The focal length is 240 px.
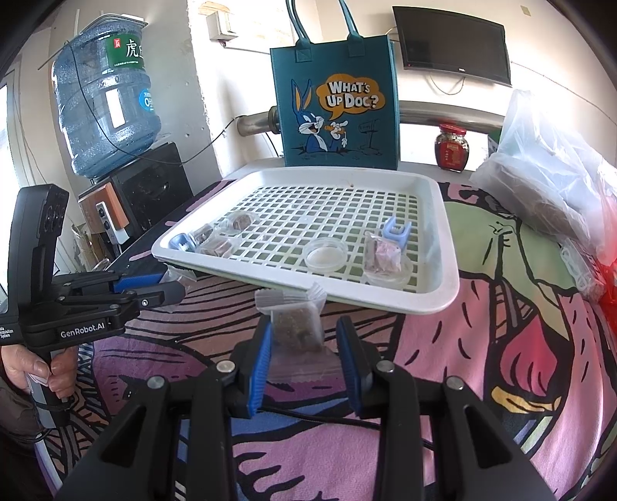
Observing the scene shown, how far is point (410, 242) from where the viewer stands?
220mm

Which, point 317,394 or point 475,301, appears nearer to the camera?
point 317,394

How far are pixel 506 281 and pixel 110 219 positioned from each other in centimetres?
65.2

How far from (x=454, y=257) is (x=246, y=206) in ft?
0.93

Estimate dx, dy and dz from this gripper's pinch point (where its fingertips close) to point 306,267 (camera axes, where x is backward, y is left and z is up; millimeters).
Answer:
(-82, 0, 30)

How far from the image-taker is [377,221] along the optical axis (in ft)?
0.85

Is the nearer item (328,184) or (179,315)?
(179,315)

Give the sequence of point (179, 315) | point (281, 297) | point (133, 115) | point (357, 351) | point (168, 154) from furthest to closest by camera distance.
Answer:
point (168, 154) → point (133, 115) → point (179, 315) → point (281, 297) → point (357, 351)

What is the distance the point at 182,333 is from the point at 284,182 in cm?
29.0

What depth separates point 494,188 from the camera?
0.28 metres

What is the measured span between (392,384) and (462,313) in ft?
0.43

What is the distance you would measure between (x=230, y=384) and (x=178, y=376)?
0.371ft

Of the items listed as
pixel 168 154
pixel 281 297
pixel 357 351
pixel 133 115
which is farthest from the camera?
pixel 168 154

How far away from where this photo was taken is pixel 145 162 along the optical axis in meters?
0.41

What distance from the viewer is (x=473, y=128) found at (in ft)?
1.23

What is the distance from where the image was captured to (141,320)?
0.648ft

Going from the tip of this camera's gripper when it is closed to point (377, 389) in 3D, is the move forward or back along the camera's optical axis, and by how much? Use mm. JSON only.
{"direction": "back", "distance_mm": 58}

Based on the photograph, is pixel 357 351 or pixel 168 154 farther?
pixel 168 154

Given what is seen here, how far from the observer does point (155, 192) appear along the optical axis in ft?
1.47

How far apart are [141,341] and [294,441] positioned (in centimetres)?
16.6

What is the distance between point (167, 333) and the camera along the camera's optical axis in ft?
0.60

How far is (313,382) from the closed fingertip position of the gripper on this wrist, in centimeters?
4.4

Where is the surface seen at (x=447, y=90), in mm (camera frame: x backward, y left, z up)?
(-986, -881, 1053)

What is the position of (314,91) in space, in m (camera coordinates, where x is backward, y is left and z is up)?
(-0.401, -0.018, 0.351)

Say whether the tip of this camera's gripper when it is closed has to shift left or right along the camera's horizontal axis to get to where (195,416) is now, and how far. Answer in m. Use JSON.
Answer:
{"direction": "left", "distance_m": 0.033}

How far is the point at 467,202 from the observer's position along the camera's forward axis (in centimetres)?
29.2

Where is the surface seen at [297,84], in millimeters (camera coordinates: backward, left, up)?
(-397, 16, 369)
